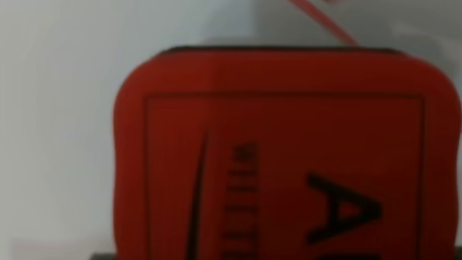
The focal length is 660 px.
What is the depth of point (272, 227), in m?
0.118
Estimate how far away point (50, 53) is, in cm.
17.7
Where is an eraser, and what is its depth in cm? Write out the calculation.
Position in the image: (284, 212)
Opposite edges: (114, 212), (457, 212)
Size in the image = 457 - 114 = 343 px
Real size ≈ 6.1 cm
Depth = focal length × real size / size in the image = 660 × 6.1 / 343 = 11.7 cm
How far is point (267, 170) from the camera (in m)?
0.117
